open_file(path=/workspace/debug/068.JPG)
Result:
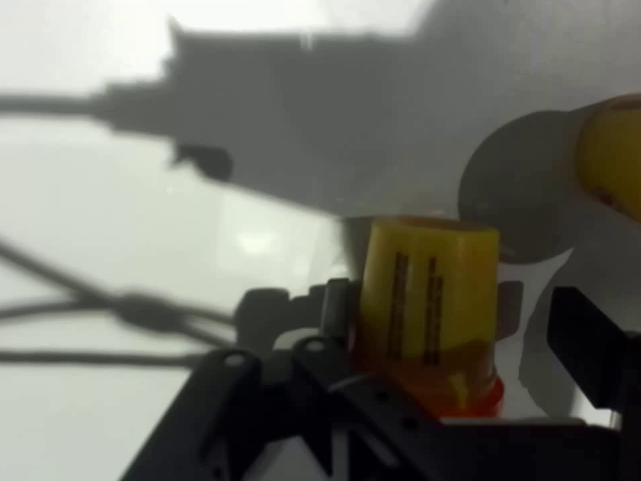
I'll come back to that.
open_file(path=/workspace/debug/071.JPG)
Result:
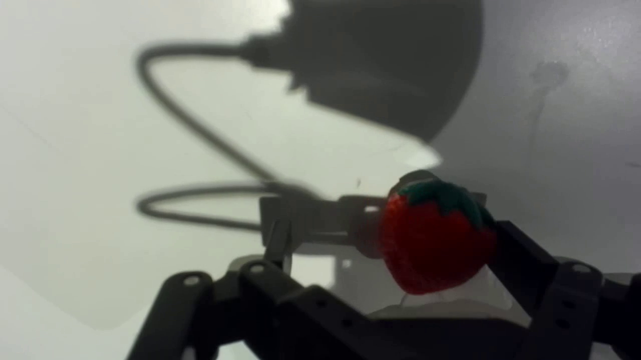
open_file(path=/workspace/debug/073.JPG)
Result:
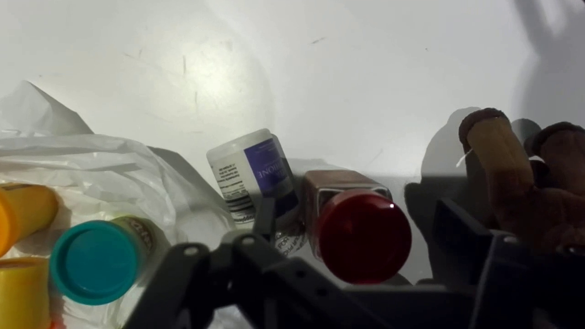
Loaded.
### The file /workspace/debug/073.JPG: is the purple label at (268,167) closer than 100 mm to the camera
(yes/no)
No.

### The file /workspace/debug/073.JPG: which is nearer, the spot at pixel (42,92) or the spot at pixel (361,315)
It looks like the spot at pixel (361,315) is nearer.

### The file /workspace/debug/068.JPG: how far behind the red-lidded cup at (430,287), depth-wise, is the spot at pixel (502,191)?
It's 35 mm deeper.

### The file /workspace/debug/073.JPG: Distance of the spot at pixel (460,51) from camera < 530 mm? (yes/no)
Yes.

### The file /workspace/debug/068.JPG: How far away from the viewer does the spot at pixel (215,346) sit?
Close to 175 mm.

